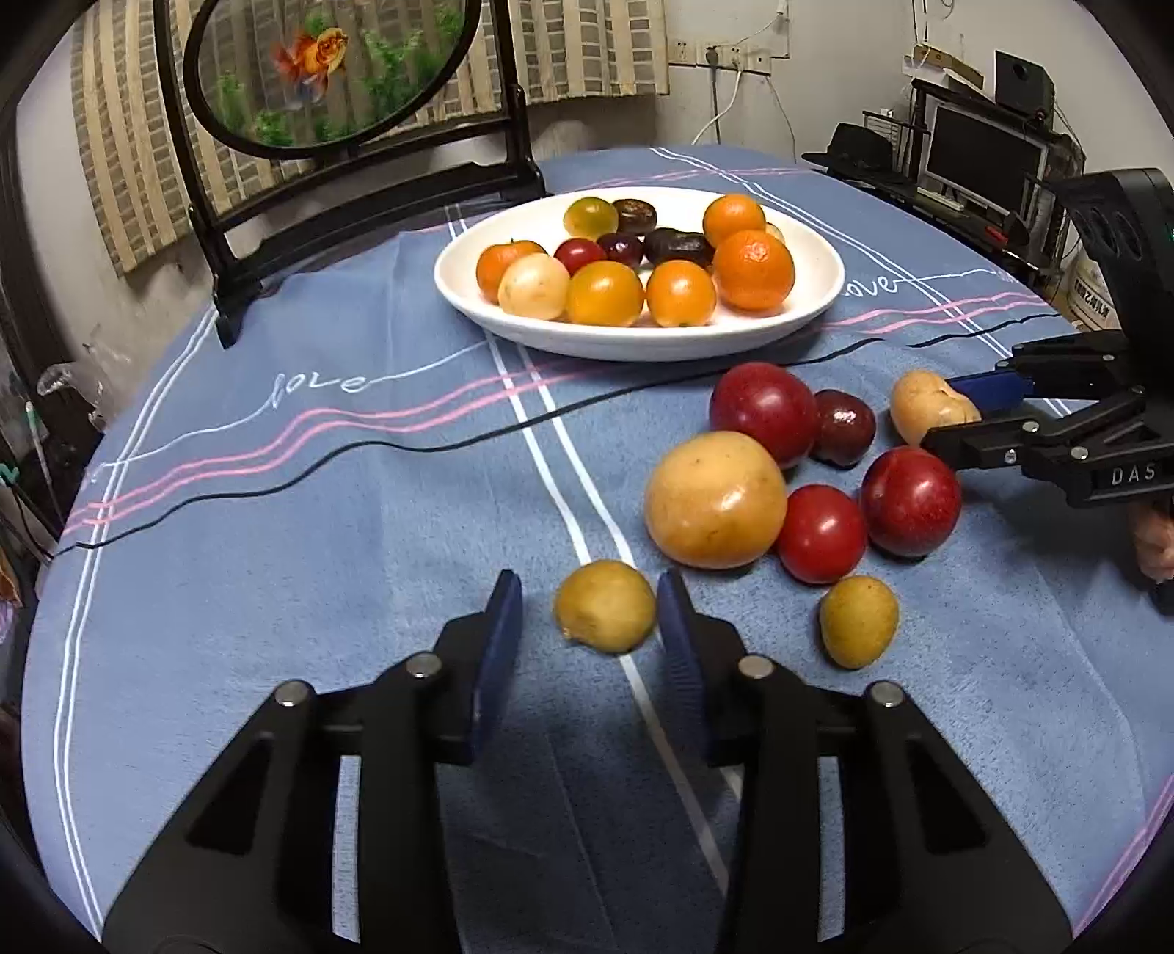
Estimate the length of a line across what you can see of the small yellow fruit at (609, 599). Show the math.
True size ≈ 2.6 cm
Edge pixels: (590, 648), (624, 562)
Size in pixels = √((624 − 590)² + (648 − 562)²) = 92 px
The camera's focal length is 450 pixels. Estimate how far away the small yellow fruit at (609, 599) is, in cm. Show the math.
Distance from the camera = focal length × true size / size in pixels = 450 × 2.6 / 92 = 12.7 cm
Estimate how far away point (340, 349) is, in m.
0.253
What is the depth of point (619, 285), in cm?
19.9
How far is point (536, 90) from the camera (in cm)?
74.8
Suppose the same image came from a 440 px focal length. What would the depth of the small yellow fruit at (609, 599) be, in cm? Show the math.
Distance from the camera = focal length × true size / size in pixels = 440 × 2.6 / 92 = 12.4 cm
